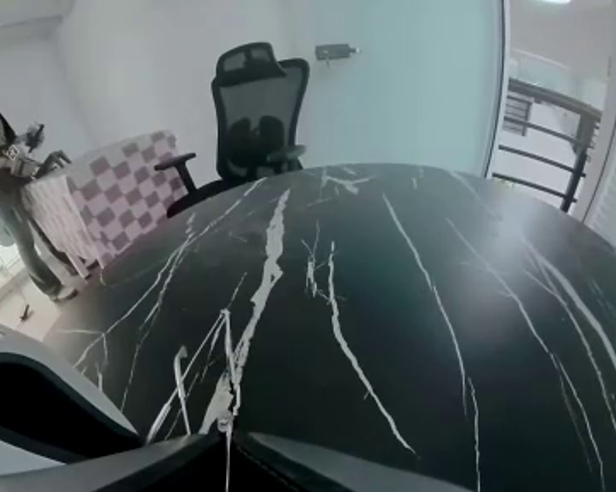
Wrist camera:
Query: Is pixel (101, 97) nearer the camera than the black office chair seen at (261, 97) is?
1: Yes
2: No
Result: 2
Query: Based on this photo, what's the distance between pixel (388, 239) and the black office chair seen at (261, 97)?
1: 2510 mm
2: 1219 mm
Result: 2
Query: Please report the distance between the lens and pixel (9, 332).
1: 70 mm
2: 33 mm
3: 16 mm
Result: 1
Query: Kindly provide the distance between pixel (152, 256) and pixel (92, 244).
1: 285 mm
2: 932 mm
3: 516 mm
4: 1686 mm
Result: 2
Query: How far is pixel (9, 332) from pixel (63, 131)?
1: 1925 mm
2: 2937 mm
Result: 2
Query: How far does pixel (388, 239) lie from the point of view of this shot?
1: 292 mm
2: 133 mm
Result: 1
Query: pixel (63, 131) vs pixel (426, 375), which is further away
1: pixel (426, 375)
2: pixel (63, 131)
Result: 2
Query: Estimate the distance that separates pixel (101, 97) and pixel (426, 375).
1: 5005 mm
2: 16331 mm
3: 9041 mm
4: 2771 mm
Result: 4
